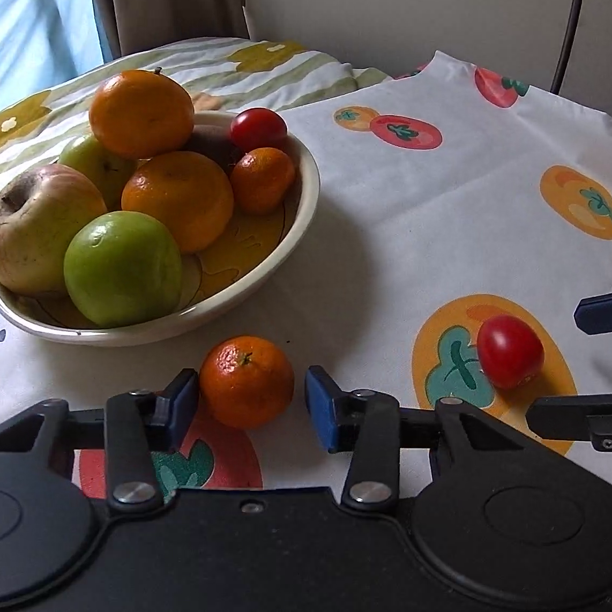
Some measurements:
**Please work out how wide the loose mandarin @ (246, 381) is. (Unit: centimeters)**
3.5 cm

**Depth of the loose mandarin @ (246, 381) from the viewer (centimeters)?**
14.1 cm

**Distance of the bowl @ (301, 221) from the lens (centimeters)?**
18.3 cm

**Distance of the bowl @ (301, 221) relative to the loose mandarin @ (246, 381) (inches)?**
3.2 in

